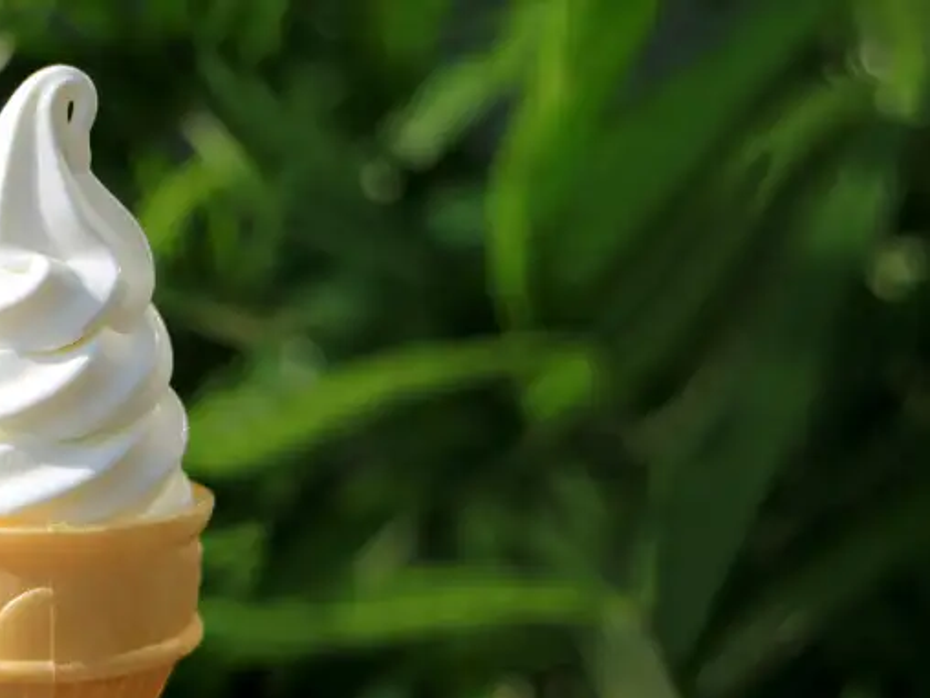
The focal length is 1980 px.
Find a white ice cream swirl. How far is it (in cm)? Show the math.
Pixel: (41, 338)
Opposite edges: (37, 521), (44, 70)
Size in pixels = sqrt((44 - 37)**2 + (521 - 70)**2) = 451 px
Actual size ~ 8.3 cm
Depth = focal length * actual size / size in pixels = 1980 * 8.3 / 451 = 36.4 cm
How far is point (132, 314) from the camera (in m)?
0.37
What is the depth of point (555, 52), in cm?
51.7
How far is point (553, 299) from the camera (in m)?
0.54
